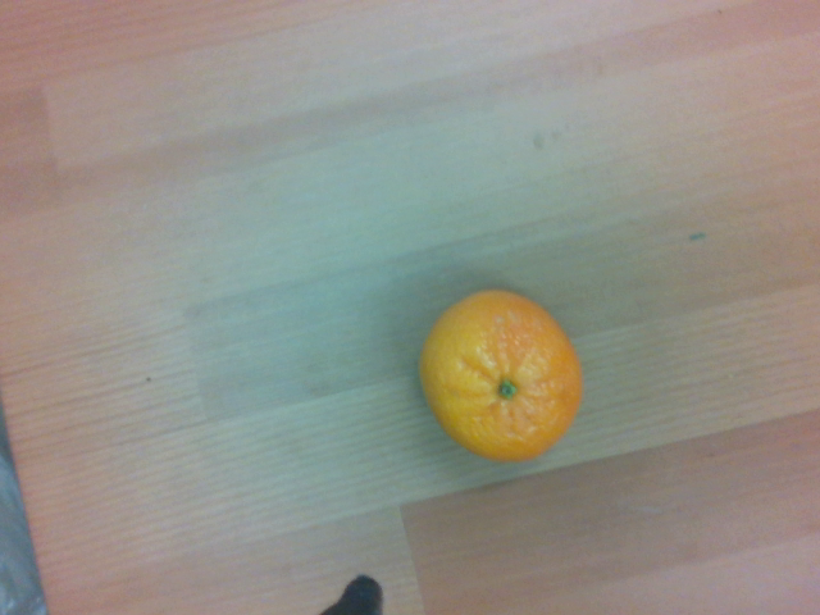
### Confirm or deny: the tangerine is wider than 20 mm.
Yes

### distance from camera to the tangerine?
218 mm

